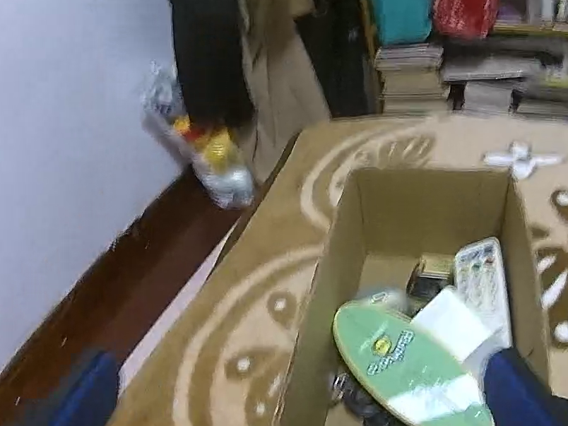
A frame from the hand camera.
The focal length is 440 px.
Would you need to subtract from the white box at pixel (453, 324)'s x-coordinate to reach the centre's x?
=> Yes
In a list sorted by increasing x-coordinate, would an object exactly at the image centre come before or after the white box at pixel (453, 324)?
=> Before
